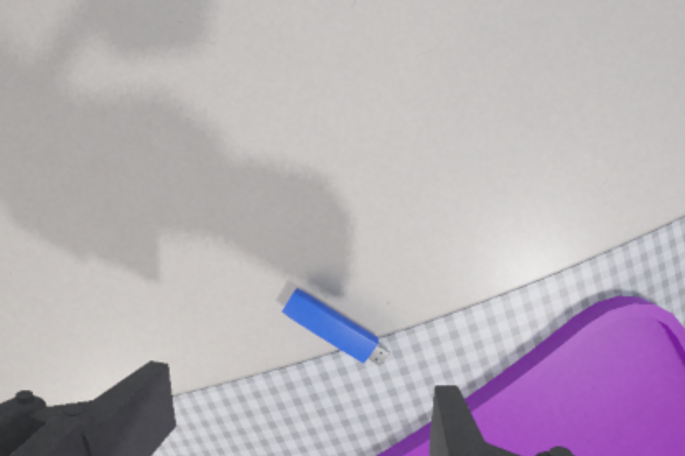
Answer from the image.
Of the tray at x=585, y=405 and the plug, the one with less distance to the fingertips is the plug.
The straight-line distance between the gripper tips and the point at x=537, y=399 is 129 millimeters.
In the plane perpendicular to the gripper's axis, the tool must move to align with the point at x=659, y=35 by 155 millimeters to the right and 132 millimeters up.
